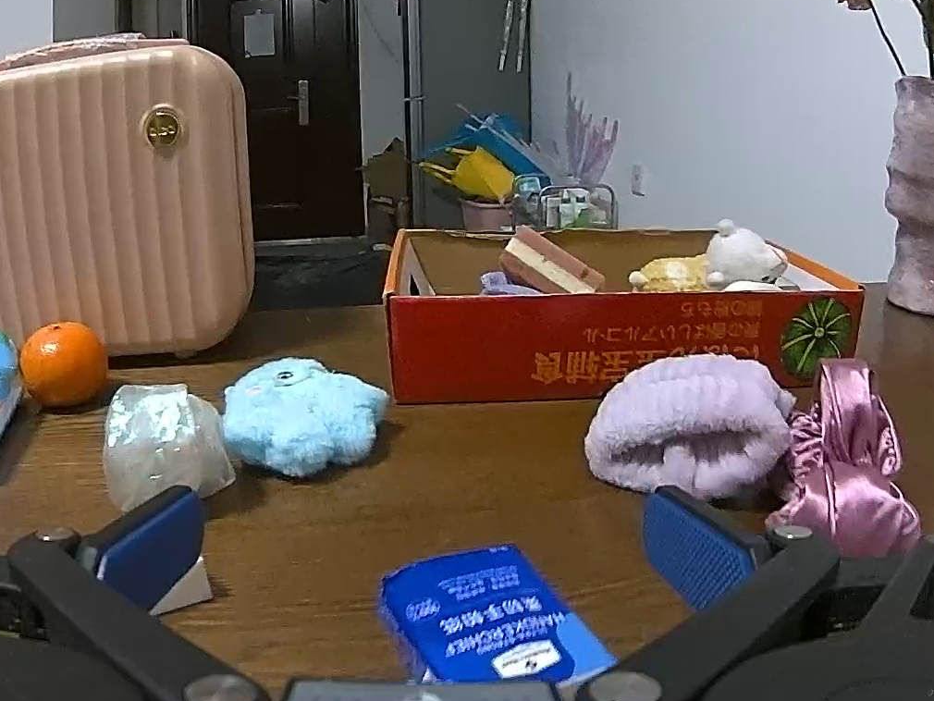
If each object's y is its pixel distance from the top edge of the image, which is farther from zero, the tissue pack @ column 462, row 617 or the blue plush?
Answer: The tissue pack.
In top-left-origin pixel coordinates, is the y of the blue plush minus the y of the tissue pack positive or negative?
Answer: Negative.
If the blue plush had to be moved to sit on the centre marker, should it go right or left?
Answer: Right.
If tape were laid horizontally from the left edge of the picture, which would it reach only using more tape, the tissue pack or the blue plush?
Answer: The tissue pack.
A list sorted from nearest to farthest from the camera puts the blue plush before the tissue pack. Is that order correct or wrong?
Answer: Wrong.
